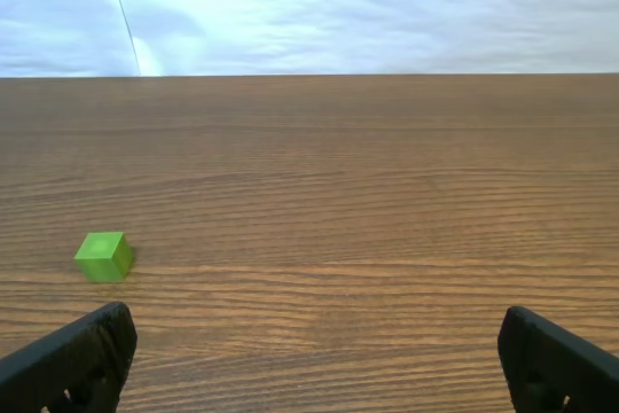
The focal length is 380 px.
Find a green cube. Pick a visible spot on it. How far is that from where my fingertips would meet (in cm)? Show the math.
Where the fingertips would meet: pixel (315, 326), depth ≈ 9.9 cm
Green cube: pixel (103, 256), depth ≈ 26.8 cm
Ahead = object depth - fingertip depth = 26.8 - 9.9 = 16.9 cm
Right of the fingertips ≈ -15.2 cm
Down from the fingertips ≈ 0.2 cm
Distance = sqrt(ahead^2 + right^2 + down^2) = sqrt(16.9^2 + (-15.2)^2 + 0.2^2) = 22.7 cm
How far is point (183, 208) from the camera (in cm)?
34.2
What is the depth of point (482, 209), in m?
0.343
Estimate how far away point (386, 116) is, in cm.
48.3
